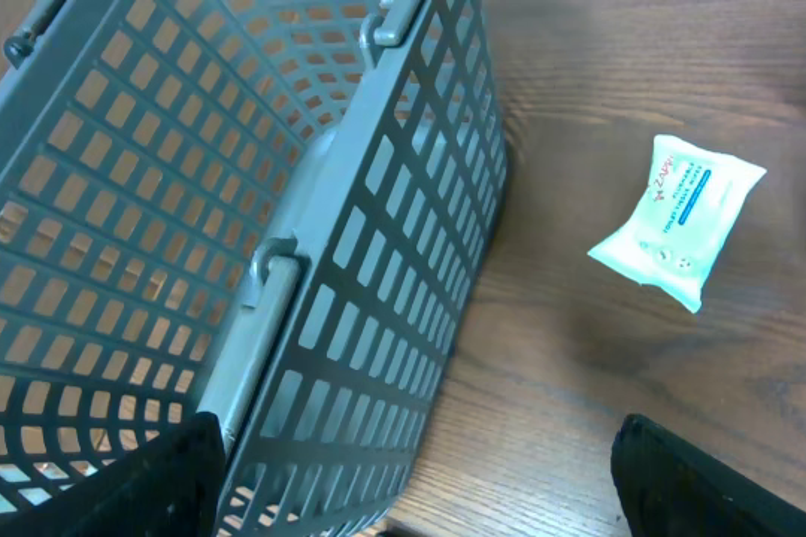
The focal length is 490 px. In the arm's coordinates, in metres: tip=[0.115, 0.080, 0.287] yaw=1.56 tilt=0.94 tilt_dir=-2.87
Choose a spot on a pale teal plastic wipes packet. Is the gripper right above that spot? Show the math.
Pale teal plastic wipes packet: at (664, 246)
Going straight down, the gripper lands at: (559, 480)
Gap right in the image ≈ 0.099 m
Gap up in the image ≈ 0.160 m
Image right, in the arm's axes = (cos(yaw), sin(yaw)) = (cos(1.56), sin(1.56)) = (0.011, 1.000)
Image up, in the arm's axes = (-sin(yaw), cos(yaw)) = (-1.000, 0.011)
Move = gap right × image right + gap up × image up = 0.099 × (0.011, 1.000) + 0.160 × (-1.000, 0.011) = (-0.159, 0.101) m
New position = tip + move = (0.115, 0.080) + (-0.159, 0.101) = (-0.044, 0.181) m
Distance to move = √((-0.159)² + 0.101²) = 0.188 m
Lined up (within 0.02 m)? 0.188 ≥ 0.02, so no
